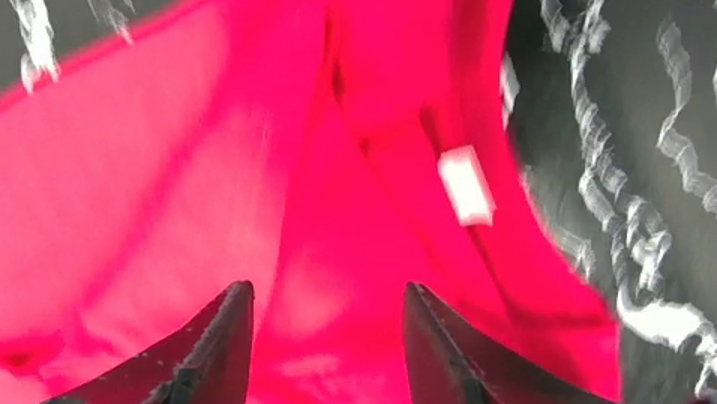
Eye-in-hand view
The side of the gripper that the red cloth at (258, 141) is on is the left.
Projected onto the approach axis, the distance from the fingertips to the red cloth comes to 4.0 inches.
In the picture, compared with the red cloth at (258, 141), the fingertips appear lower.
